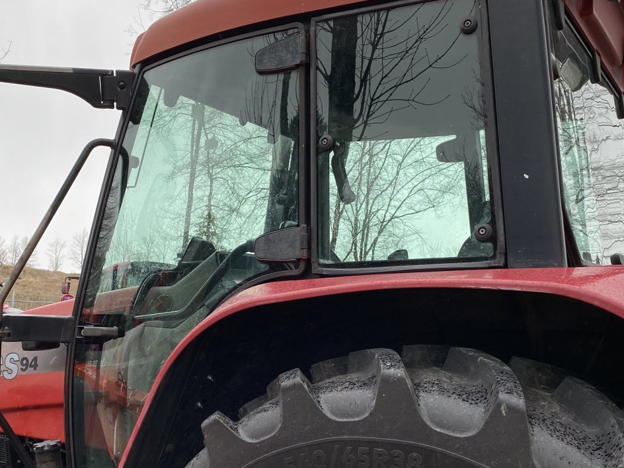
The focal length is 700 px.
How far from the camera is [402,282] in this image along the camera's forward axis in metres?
1.35

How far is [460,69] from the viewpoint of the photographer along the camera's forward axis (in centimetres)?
160

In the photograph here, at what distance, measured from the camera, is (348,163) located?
1.69m

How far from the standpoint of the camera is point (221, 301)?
5.92ft

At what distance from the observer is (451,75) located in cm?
161

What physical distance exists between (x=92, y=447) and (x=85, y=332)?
35 cm

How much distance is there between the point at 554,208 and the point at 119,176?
123 cm

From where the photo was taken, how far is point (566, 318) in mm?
1439

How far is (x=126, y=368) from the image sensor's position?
199 cm

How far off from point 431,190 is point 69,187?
107cm

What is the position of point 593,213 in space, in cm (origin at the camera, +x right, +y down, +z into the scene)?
(82, -6, 208)

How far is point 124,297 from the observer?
79.2 inches

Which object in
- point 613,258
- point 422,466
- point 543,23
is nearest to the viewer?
point 422,466

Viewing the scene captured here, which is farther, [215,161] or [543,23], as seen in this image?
[215,161]

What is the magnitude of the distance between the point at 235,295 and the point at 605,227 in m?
1.19

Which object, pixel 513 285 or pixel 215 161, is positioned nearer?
pixel 513 285

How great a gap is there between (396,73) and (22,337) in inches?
53.0

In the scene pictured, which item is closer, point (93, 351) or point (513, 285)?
point (513, 285)

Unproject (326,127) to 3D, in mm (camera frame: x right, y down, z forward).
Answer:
(35, -254, 1710)

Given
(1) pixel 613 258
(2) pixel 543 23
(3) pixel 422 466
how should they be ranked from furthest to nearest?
(1) pixel 613 258 > (2) pixel 543 23 > (3) pixel 422 466

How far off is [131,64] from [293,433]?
50.2 inches

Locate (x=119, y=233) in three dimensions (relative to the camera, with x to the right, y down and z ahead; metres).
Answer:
(-0.56, 0.00, 2.04)

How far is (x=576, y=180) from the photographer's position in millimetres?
1948
